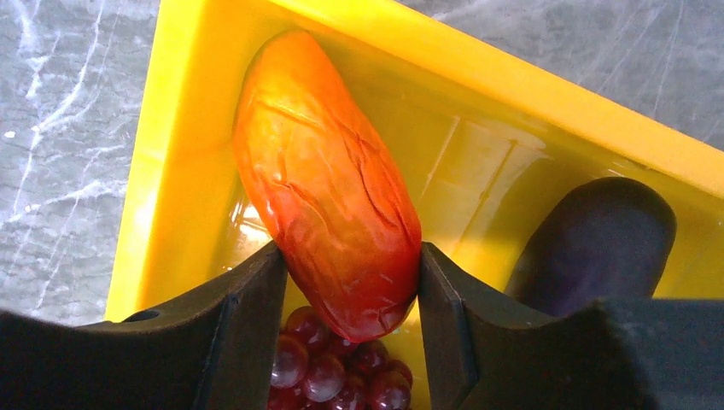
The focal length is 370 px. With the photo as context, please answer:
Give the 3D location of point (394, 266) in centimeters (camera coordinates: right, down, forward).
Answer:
(0.9, 2.1, 12.6)

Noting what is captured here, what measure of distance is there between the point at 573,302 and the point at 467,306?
87 mm

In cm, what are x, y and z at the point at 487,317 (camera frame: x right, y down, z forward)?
(2.2, 2.1, 6.9)

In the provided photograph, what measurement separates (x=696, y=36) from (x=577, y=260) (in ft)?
0.342

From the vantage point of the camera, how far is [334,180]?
12.0 centimetres

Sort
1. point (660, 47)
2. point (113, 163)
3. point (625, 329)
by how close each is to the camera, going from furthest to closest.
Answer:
point (113, 163) → point (660, 47) → point (625, 329)

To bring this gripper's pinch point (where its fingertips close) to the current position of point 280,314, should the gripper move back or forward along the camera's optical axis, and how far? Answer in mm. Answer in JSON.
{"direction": "back", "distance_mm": 21}

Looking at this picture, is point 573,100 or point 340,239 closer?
point 573,100

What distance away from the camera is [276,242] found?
0.431 ft

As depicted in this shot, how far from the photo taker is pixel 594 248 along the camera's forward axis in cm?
13.8

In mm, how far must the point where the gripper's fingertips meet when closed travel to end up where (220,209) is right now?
66

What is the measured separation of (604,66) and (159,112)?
6.62 inches

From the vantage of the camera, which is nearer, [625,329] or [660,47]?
[625,329]

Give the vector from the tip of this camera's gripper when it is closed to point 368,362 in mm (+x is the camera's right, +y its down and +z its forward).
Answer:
(6, 59, 31)

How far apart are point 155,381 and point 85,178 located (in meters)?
0.163

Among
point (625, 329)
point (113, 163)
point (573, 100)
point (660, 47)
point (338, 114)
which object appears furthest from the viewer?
point (113, 163)

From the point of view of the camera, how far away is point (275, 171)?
0.121 metres

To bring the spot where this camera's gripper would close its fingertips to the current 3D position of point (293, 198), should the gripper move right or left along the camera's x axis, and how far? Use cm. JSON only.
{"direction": "left", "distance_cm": 1.9}

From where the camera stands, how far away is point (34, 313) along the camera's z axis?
0.204 metres

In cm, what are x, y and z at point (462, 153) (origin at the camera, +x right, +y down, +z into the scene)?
(4.1, -2.2, 16.4)

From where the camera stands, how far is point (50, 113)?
16.6 centimetres

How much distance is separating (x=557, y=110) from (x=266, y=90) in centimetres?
8.6

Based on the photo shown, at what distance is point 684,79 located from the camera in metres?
0.154

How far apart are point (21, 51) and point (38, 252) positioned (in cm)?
9.9

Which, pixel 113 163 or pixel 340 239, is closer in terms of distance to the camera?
pixel 340 239

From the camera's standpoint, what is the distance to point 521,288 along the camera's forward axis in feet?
0.514

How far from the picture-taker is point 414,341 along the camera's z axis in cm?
19.9
